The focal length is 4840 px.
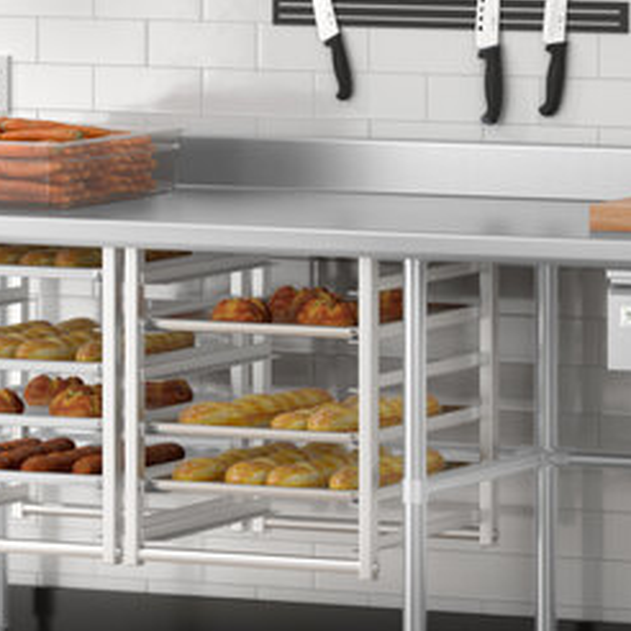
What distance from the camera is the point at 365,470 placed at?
28.8ft

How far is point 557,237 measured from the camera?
334 inches

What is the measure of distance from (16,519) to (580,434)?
53.3 inches

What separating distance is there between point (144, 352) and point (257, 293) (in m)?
0.88

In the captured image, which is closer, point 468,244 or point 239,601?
point 468,244

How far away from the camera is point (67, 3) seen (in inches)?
397

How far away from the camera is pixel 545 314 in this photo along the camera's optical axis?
370 inches

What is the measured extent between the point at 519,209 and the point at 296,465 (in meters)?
0.68

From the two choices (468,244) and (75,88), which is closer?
(468,244)

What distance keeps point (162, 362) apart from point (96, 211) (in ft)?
1.17

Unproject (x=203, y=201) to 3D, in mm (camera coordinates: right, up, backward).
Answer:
(-218, 223, -9500)

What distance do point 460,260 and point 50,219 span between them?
2.61 ft

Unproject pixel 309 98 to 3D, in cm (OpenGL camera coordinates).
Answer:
(-1, 44, -986)

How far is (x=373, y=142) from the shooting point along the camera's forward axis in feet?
31.9

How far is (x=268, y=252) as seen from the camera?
8.79 meters

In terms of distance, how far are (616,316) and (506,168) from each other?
1.20m

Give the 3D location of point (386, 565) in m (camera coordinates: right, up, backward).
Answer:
(0.15, -0.52, -9.97)

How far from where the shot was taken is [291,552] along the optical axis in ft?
33.0

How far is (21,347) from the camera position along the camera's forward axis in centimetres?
924

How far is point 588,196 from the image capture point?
31.2 feet
